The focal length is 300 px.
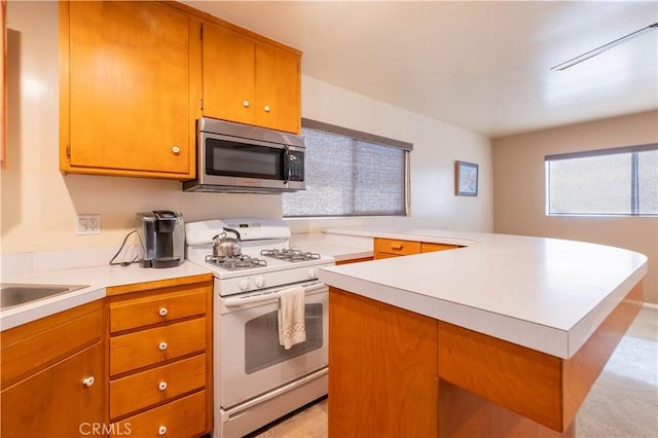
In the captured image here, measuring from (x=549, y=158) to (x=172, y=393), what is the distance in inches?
203

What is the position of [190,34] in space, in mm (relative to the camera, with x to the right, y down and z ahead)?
(-790, -1055, 1727)

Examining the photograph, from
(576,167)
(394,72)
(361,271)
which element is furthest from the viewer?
(576,167)

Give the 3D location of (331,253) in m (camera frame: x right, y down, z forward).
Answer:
(0.02, 0.25, 2.19)

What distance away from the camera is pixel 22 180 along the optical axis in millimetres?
1496

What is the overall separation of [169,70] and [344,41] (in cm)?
116

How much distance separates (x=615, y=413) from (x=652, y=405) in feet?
0.94

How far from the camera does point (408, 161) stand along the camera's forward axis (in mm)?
3633

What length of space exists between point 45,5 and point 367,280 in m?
2.13

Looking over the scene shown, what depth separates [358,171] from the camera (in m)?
3.15

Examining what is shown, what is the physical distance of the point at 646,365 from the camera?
2.28m

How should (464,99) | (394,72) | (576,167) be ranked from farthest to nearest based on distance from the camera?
(576,167), (464,99), (394,72)

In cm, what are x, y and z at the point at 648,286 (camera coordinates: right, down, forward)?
(387, 82, 366)

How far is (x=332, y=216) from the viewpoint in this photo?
2898 mm

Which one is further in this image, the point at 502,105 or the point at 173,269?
the point at 502,105

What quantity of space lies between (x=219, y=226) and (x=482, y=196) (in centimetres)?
427

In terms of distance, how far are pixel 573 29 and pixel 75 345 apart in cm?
319

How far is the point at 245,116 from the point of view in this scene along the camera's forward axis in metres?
1.93

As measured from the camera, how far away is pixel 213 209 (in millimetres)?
2105

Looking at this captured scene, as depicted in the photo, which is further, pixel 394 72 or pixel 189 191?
pixel 394 72

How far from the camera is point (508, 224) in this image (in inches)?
190

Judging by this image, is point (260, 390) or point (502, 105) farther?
point (502, 105)

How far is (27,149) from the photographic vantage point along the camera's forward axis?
4.94 ft
